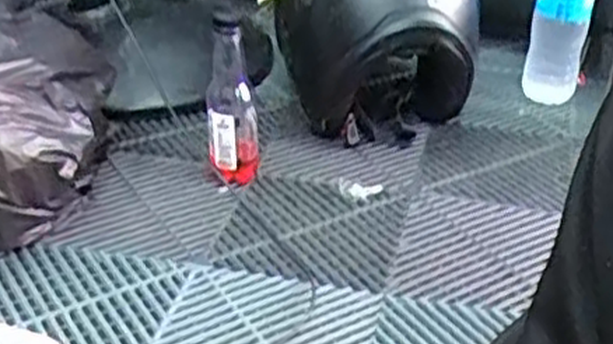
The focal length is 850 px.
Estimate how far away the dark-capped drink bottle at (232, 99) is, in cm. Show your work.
Endpoints: (227, 13), (236, 185)
Actual span: about 19.7 cm
Apparent span = sqrt((236 - 227)^2 + (185 - 13)^2) = 172 px
Distance from the camera = focal length * actual span / apparent span = 850 * 19.7 / 172 = 97.4 cm
